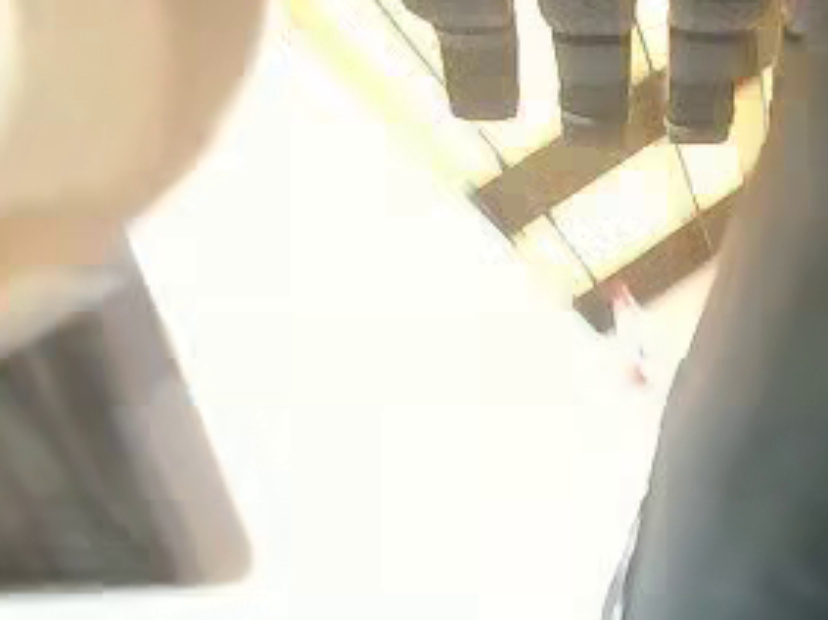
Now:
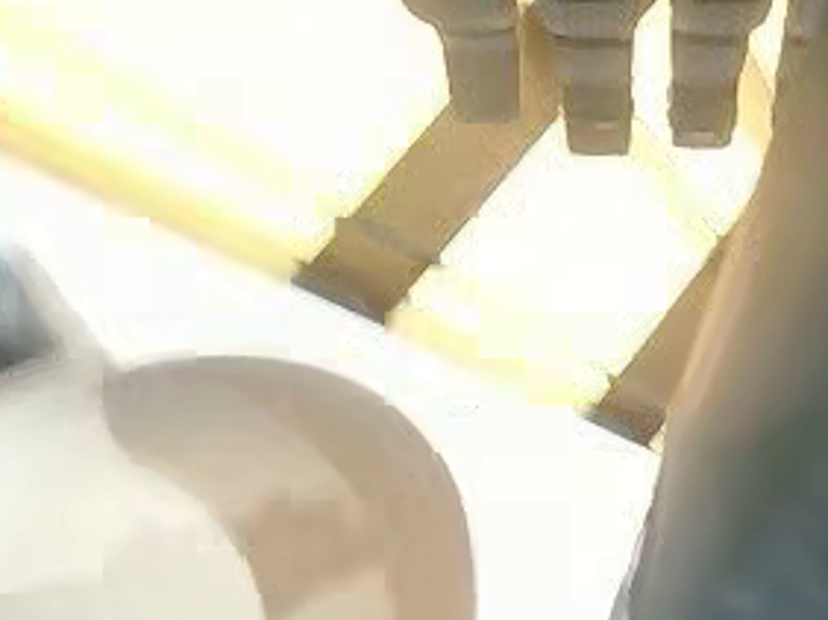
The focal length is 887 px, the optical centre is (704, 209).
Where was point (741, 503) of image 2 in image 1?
on the gripper
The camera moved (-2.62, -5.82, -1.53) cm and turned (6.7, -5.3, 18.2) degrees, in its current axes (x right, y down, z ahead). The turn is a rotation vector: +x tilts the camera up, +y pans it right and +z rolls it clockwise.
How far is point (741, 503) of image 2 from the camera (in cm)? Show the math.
In image 1: it moves with the camera, so can't triangulate
Depth by eye ≈ 7.3 cm
